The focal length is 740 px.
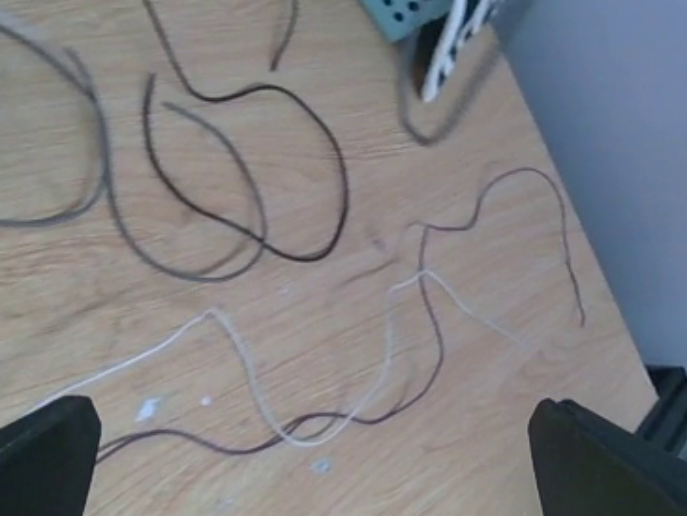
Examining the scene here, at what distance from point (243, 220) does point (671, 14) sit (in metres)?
0.499

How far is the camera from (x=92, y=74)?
40.3 cm

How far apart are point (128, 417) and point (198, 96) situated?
202 millimetres

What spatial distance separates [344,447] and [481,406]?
148mm

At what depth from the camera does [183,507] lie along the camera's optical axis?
1.156 feet

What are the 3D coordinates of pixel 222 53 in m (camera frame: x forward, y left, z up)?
(0.477, 0.077, 0.129)

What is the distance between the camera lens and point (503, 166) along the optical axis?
2.231ft

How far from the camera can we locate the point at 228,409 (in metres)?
0.391

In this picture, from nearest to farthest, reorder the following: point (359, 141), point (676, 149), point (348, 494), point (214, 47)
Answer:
point (348, 494) < point (214, 47) < point (359, 141) < point (676, 149)

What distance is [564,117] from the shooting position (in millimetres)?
806

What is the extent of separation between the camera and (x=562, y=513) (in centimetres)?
12.6

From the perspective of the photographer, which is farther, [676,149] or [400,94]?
[676,149]

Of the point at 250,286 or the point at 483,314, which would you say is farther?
the point at 483,314

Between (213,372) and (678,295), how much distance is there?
1.910ft

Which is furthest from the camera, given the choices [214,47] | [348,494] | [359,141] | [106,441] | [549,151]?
[549,151]

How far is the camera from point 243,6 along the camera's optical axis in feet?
1.660

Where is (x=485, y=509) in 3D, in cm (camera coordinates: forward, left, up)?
(51.2, -10.1, -17.9)

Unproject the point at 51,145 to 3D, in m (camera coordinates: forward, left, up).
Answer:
(0.371, 0.147, 0.057)

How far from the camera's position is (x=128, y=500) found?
1.098ft

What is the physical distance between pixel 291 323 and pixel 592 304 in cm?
38.3

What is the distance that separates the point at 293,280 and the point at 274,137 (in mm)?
98

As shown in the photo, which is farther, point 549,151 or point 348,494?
point 549,151

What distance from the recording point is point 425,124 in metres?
0.613
